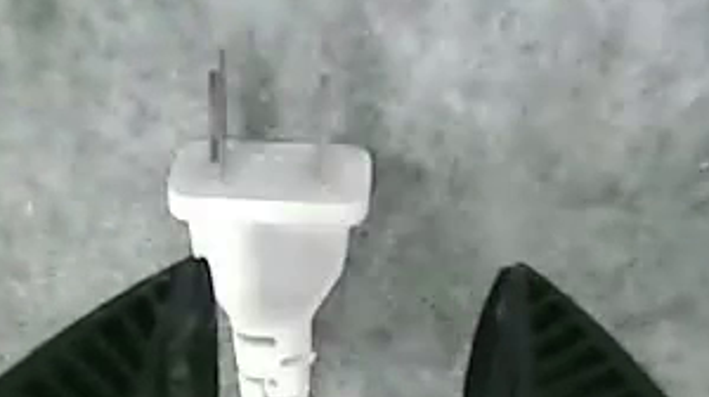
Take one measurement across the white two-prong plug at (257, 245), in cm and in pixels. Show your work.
Actual size: about 2.2 cm
Endpoints: (182, 221), (342, 272)
Apparent size = sqrt((342 - 182)^2 + (272 - 221)^2) = 168 px
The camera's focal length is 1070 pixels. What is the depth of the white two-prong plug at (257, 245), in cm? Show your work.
Distance = focal length * actual size / apparent size = 1070 * 2.2 / 168 = 14.0 cm
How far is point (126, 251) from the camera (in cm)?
15.1
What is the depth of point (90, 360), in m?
0.109
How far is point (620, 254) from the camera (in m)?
0.150
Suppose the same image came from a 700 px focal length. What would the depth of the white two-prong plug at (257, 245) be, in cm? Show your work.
Distance = focal length * actual size / apparent size = 700 * 2.2 / 168 = 9.2 cm
